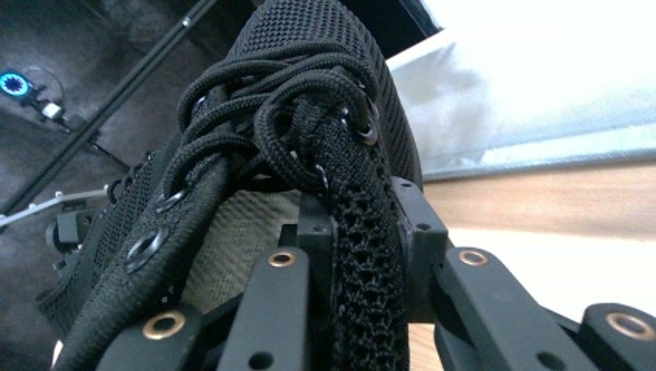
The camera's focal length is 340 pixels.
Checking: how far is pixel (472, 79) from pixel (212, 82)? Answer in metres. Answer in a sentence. distance from pixel (472, 79) to pixel (212, 82) is roughly 0.355 m
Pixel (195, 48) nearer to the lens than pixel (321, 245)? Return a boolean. False
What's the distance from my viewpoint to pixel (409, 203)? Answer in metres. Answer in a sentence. The camera sees pixel (409, 203) at a depth of 0.092 m.
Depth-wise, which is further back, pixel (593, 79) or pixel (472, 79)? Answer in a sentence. Between pixel (593, 79) and pixel (472, 79), the more distant from the lens is pixel (472, 79).
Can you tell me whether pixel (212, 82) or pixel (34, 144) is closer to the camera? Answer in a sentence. Comparing how far pixel (212, 82) and pixel (34, 144) are from the camera, the nearer is pixel (212, 82).
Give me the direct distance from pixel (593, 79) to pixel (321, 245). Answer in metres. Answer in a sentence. The distance from pixel (593, 79) to pixel (321, 245) is 0.296 m.
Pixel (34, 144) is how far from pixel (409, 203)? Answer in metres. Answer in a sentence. Going straight from pixel (409, 203) to pixel (34, 144) covers 1.317 m.
